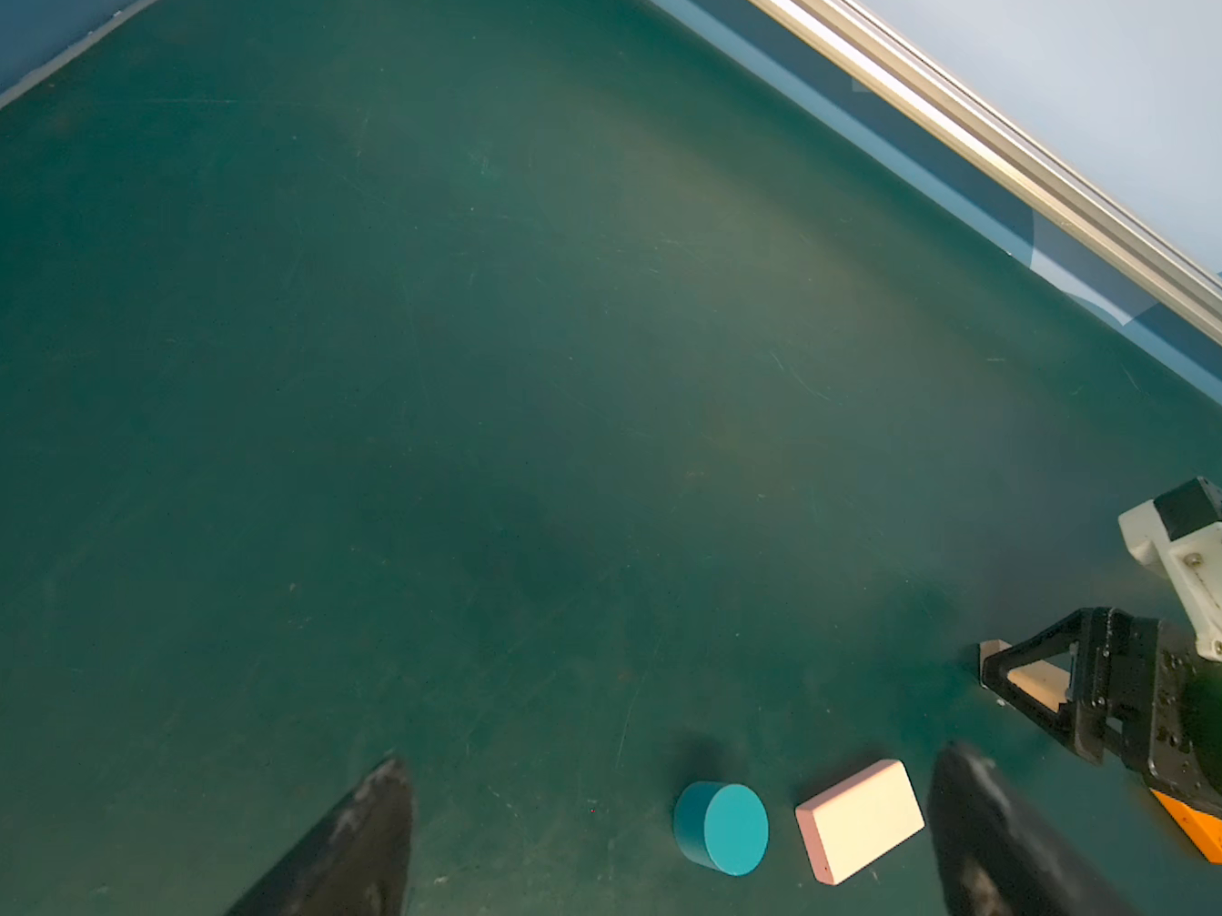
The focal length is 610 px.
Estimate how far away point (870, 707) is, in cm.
32.4
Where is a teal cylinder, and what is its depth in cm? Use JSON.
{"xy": [715, 822], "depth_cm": 24.3}
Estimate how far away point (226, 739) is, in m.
0.214
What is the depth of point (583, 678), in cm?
27.0
